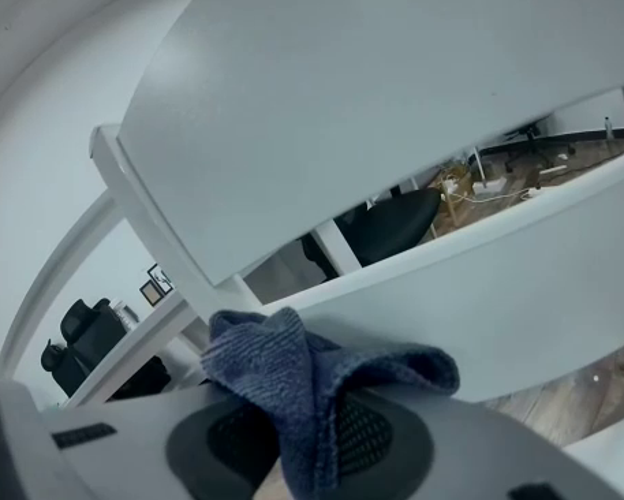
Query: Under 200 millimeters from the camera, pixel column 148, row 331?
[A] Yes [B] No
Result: [B] No
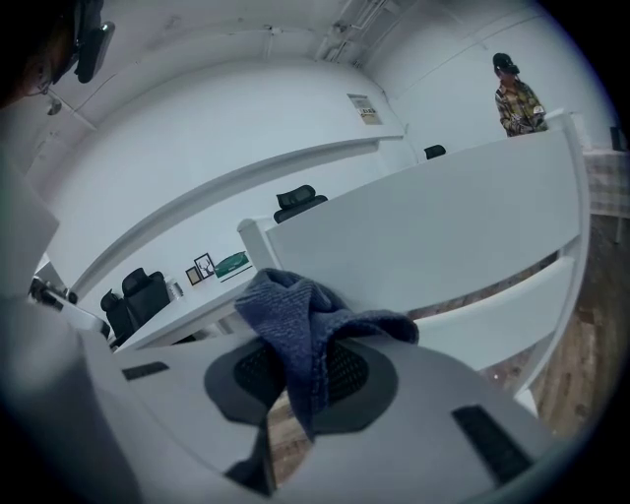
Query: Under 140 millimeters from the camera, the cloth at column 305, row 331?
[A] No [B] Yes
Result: [B] Yes
